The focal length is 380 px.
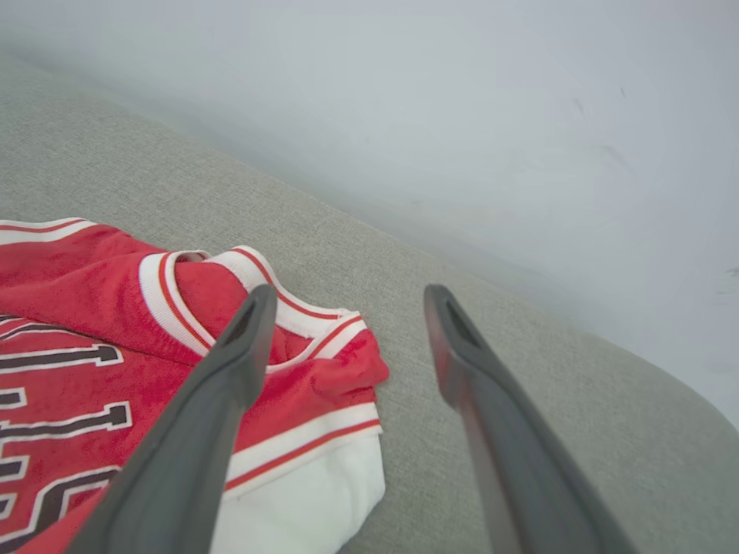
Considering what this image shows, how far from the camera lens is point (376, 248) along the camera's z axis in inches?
12.66

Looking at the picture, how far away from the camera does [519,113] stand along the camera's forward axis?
0.373m

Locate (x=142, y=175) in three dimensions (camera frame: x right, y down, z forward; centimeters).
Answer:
(-18.3, -8.2, 29.0)

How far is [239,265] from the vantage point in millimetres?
213

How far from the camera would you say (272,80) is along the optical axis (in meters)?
0.439

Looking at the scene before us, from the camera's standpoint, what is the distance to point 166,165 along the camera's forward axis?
30.8 centimetres

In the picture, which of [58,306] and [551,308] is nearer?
[58,306]

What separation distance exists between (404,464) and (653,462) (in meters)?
0.189

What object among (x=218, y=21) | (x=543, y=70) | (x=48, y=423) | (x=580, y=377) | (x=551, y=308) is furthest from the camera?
(x=551, y=308)

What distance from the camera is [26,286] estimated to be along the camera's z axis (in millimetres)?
170

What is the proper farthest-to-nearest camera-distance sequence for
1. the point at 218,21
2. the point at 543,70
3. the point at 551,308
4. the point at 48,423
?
the point at 551,308 > the point at 218,21 > the point at 543,70 > the point at 48,423

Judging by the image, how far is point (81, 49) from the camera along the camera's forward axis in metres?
0.503

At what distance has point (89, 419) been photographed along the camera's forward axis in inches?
6.31

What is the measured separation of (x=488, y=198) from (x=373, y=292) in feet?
0.792

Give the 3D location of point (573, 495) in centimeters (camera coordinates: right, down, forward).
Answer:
(3.1, 3.3, 5.8)

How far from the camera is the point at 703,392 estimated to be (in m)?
0.548

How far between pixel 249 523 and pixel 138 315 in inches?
4.57

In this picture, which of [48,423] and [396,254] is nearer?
[48,423]

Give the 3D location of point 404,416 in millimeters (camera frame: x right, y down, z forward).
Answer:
(21, 86, 232)

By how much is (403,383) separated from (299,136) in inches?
14.32

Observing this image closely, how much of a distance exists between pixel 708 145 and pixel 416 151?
26.9cm

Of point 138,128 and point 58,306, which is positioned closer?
point 58,306

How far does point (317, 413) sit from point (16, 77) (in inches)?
17.05
